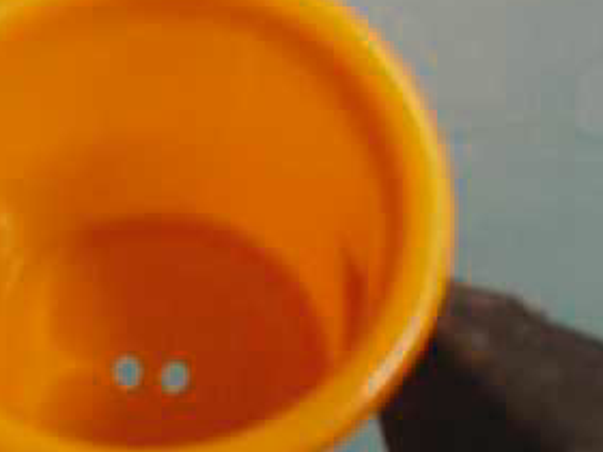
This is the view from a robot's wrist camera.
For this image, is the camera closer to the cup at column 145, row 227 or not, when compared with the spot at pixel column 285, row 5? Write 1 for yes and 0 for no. 0
